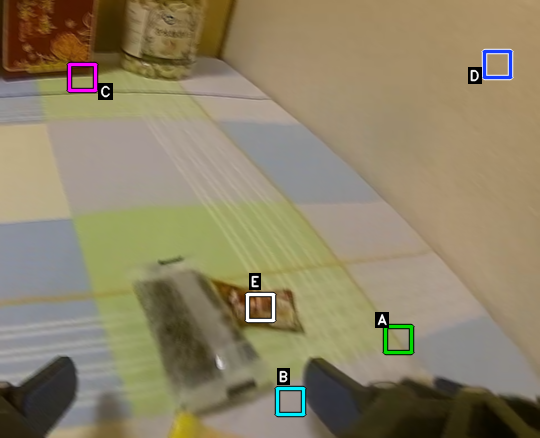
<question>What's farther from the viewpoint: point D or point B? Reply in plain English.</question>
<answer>Point D, by depth.</answer>
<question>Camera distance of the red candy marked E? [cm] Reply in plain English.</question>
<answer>It's roughly 23.0 centimeters from the lens.</answer>
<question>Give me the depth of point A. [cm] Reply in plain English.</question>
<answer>Its depth is about 26.5 centimeters.</answer>
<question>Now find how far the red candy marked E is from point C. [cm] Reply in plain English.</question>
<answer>The distance is about 37.1 centimeters.</answer>
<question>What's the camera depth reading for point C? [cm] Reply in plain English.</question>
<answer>44.2 centimeters.</answer>
